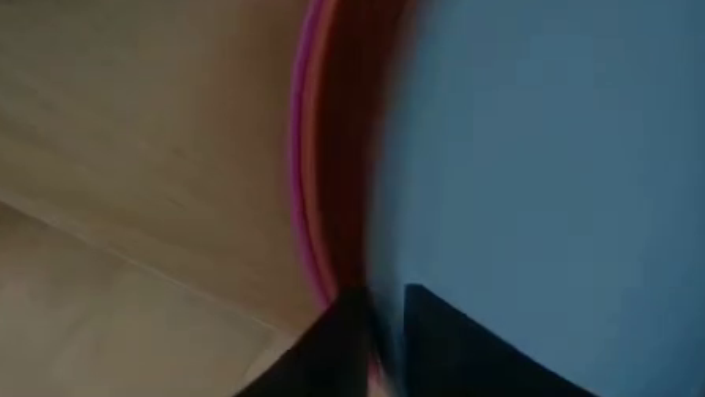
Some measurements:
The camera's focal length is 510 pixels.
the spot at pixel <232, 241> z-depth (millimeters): 144
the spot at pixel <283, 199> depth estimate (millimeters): 150
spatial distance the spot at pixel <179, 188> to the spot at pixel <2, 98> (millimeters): 43
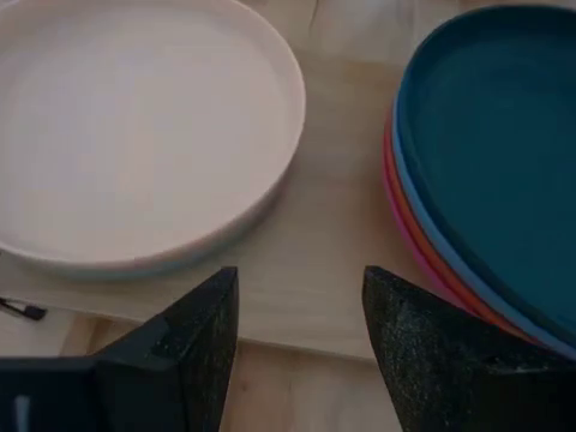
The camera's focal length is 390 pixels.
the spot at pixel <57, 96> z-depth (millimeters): 208
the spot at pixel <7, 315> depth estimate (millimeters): 203
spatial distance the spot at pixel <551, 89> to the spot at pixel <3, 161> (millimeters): 301
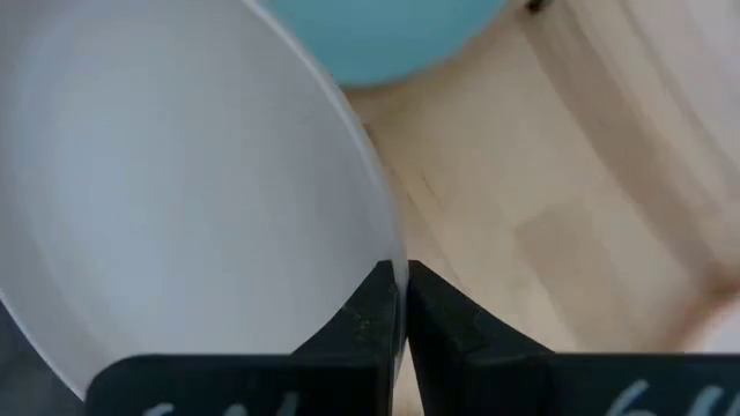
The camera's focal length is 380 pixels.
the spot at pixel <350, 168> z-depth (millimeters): 103
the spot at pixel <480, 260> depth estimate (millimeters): 254
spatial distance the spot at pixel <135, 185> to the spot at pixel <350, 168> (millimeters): 90
